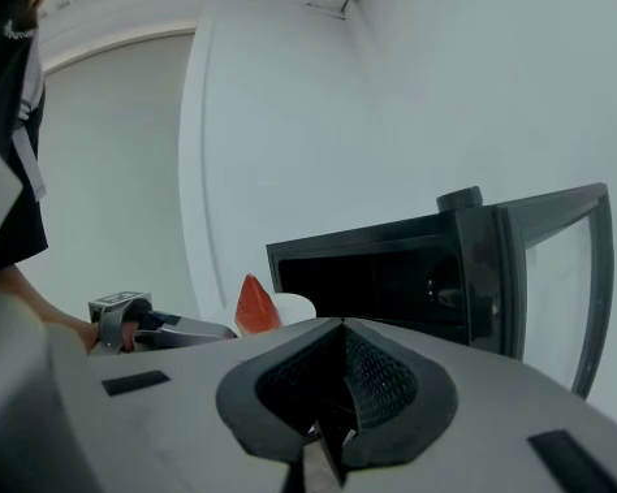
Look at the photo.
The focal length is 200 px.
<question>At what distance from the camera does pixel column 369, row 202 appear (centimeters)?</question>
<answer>92.7 cm</answer>
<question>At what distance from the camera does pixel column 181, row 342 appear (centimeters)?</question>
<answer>17.8 cm</answer>
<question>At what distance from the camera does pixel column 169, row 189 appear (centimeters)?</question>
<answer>87.2 cm</answer>
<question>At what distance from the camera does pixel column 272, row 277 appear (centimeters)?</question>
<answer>42.0 cm</answer>
